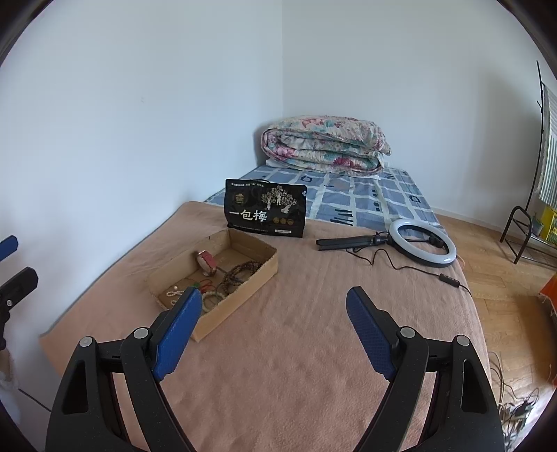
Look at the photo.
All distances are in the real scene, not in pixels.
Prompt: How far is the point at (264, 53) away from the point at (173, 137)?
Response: I'd say 0.948 meters.

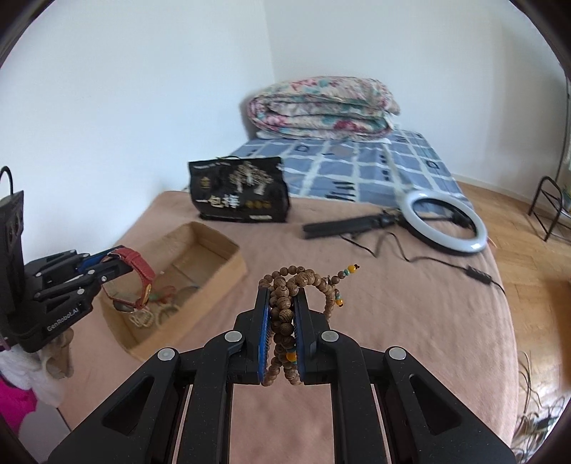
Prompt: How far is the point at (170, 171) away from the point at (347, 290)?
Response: I'd say 0.691 meters.

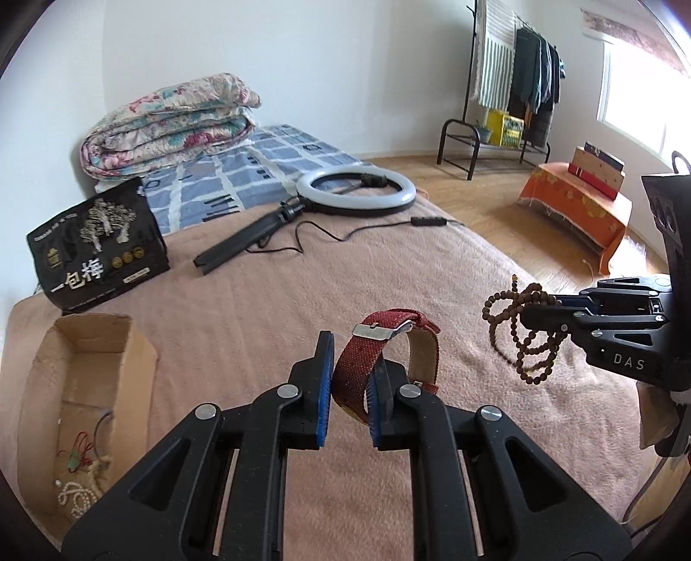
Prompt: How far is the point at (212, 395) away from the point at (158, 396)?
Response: I'd say 0.064 meters.

